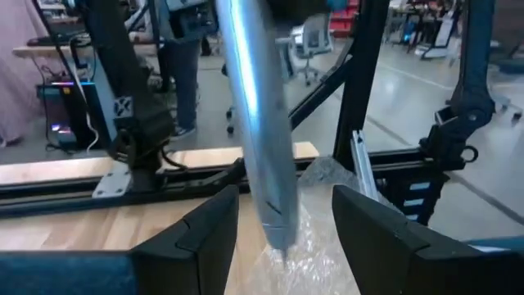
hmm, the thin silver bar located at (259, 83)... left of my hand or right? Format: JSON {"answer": "left"}
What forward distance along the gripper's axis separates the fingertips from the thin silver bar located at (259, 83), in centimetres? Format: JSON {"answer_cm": 3.4}
